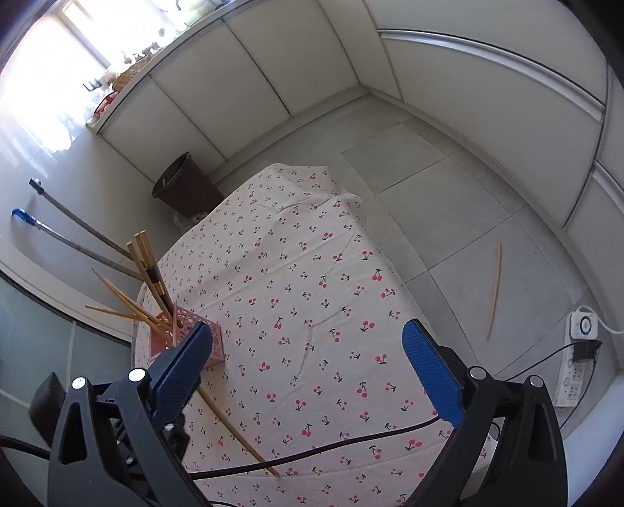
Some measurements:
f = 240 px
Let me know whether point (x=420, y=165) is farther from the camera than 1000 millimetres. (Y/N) N
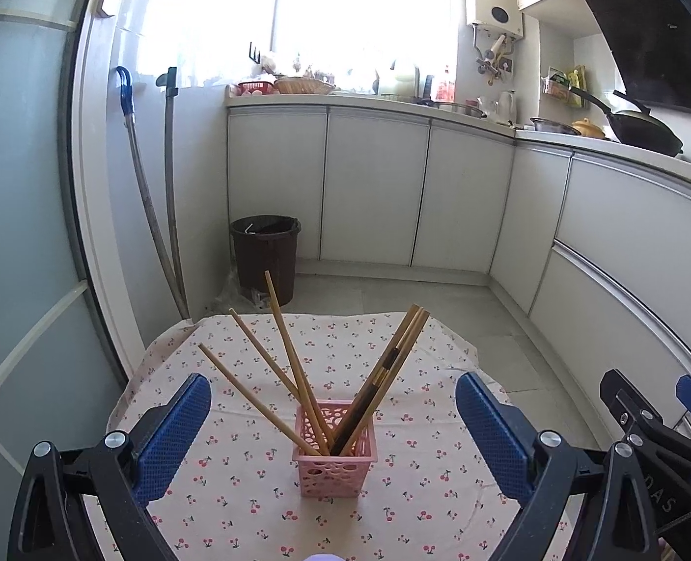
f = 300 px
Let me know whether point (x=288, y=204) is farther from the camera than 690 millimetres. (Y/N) Y
